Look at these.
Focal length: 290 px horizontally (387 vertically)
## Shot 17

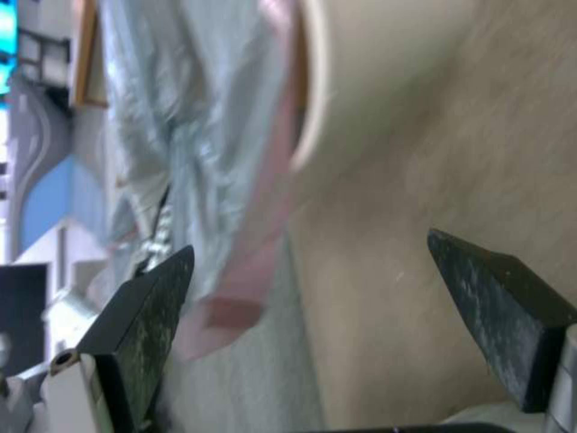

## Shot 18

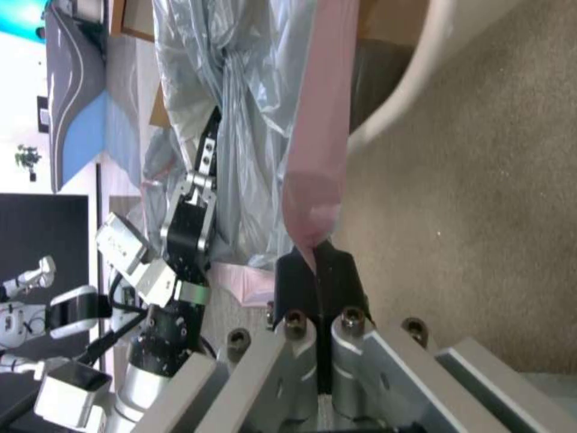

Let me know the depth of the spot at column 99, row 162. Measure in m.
Estimated at 5.780 meters.
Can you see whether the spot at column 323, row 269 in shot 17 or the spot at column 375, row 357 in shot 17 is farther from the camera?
Looks like the spot at column 323, row 269 in shot 17.
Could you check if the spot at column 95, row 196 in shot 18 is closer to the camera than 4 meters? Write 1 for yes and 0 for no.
0
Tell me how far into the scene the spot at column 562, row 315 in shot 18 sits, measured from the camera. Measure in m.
About 0.338 meters.
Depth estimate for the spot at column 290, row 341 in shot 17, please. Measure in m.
0.696 meters or so.
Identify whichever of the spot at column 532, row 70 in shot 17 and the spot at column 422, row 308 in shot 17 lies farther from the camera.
That's the spot at column 422, row 308 in shot 17.
